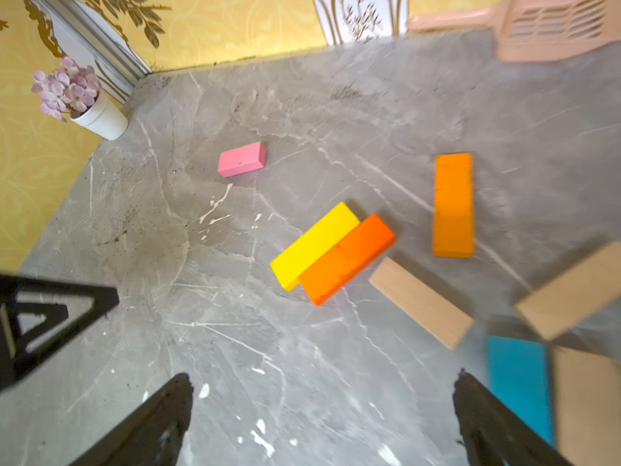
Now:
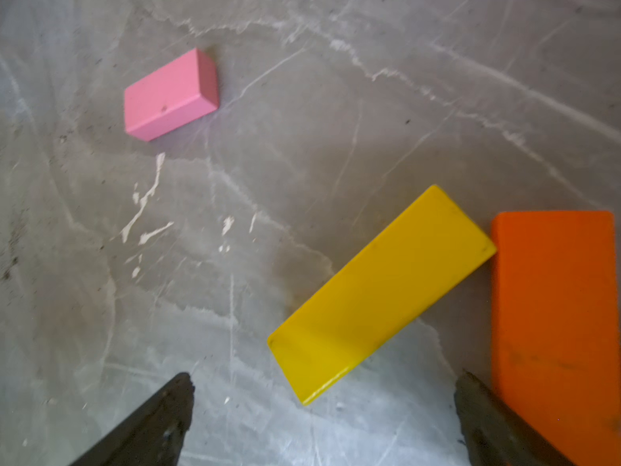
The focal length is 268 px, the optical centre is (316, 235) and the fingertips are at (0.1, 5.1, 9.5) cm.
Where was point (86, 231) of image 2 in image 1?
[178, 217]
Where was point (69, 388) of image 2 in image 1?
[146, 298]
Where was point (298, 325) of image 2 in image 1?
[284, 256]
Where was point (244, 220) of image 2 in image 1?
[266, 215]
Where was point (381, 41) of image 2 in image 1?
[337, 151]
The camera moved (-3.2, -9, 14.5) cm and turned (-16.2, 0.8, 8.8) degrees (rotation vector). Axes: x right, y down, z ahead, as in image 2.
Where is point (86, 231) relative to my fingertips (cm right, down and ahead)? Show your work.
Same point in image 1: (178, 217)
Lens distortion: small
Corrected for the turn = (178, 217) rotated by (16.2, -0.8, -8.8) degrees = (159, 161)
Parallax in x = 159 - 86 = 73 px
Pixels from centre = 159 - 316 = -157 px
Depth = (focal length * move right - pixels from centre * move ahead) / parallax = (268 * (-3.2) - (-157) * 14.5) / 73 = (-857.6 - (-2276.5)) / 73 = 1418.9 / 73 = 19.4 cm
Right of the camera: about -16.8 cm
Down from the camera: about -0.2 cm
From the fingertips = (right, down, depth) - fingertips = (-16.8, -0.2, 19.4) - (0.1, 5.1, 9.5) = (-16.9, -5.3, 9.9) cm
Would the fingertips close on that exact spot? no
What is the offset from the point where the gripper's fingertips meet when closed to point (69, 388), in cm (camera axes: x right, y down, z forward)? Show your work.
Same point in image 1: (146, 298)
Lens distortion: small
Corrected for the turn = (146, 298) rotated by (16.2, -0.8, -8.8) degrees = (153, 246)
Parallax in y = 246 - 388 = -142 px
Pixels from centre = 246 - 235 = 11 px
Depth = (focal length * move down - pixels from centre * move ahead) / parallax = (268 * (-9) - 11 * 14.5) / (-142) = (-2412 - 159.5) / (-142) = -2571.5 / (-142) = 18.1 cm
Right of the camera: about -16.8 cm
Down from the camera: about 9.7 cm
From the fingertips = (right, down, depth) - fingertips = (-16.8, 9.7, 18.1) - (0.1, 5.1, 9.5) = (-16.9, 4.6, 8.6) cm
Would the fingertips close on that exact spot? no
